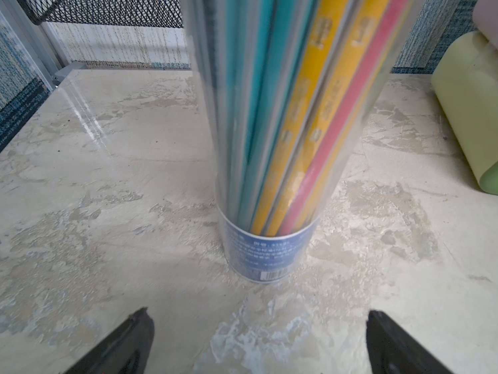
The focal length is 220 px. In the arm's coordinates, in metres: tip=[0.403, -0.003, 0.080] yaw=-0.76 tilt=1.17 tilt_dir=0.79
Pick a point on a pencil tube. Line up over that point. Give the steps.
Pencil tube: at (328, 21)
Going straight down, the gripper lands at: (258, 347)
Gap right in the image ≈ 0.011 m
Gap up in the image ≈ 0.037 m
Image right, in the arm's axes = (cos(yaw), sin(yaw)) = (cos(-0.76), sin(-0.76)) = (0.725, -0.689)
Image up, in the arm's axes = (-sin(yaw), cos(yaw)) = (0.689, 0.725)
Move = gap right × image right + gap up × image up = 0.011 × (0.725, -0.689) + 0.037 × (0.689, 0.725) = (0.033, 0.019) m
Goal = tip + move = (0.403, -0.003) + (0.033, 0.019) = (0.436, 0.016) m
Distance to move = √(0.033² + 0.019²) = 0.038 m
Lined up before the move (within 0.02 m)? 0.038 ≥ 0.02, so no
